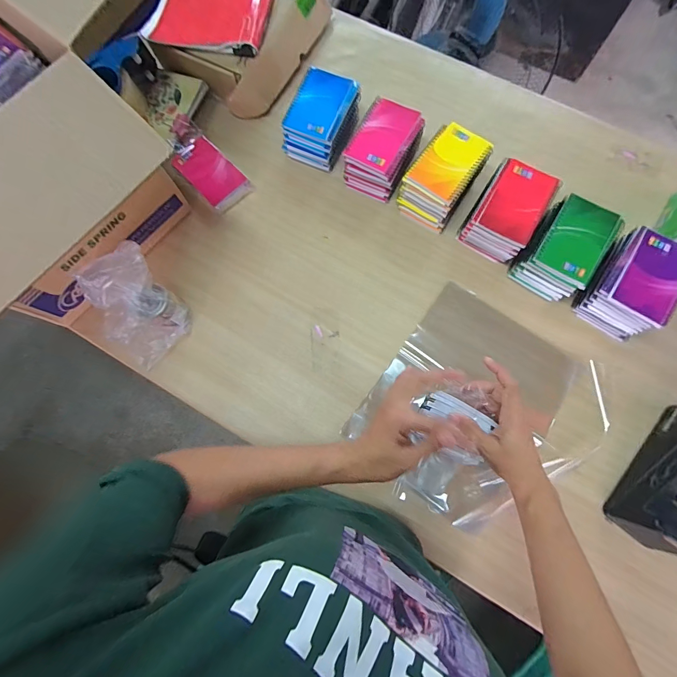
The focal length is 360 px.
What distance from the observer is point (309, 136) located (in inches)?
26.14

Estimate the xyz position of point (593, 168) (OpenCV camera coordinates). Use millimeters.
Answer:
(495, -330, 697)

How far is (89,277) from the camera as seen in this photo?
48.7 centimetres

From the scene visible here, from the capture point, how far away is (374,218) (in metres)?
0.69

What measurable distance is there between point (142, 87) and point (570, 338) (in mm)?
978

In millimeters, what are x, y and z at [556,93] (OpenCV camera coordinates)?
(1215, -1362, 1998)

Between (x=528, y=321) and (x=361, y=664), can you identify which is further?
(x=528, y=321)

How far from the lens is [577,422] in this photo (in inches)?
23.41

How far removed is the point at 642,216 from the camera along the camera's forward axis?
665 millimetres

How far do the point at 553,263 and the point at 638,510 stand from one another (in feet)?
1.25

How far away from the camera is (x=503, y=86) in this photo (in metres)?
0.74

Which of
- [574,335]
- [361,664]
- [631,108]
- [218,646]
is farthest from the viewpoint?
[631,108]

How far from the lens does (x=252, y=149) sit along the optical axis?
72.4 centimetres

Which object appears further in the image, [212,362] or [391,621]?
[212,362]

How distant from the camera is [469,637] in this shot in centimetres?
24.3

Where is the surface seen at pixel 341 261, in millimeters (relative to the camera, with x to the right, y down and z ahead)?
(6, -143, 665)

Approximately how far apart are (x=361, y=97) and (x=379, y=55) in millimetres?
146

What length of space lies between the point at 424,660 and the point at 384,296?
511 millimetres

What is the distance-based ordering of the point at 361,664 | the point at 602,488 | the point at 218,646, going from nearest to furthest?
the point at 218,646
the point at 361,664
the point at 602,488

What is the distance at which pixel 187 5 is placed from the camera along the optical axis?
741 millimetres

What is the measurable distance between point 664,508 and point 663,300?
296 mm

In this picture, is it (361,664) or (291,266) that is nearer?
(361,664)

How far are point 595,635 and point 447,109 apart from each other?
820 mm
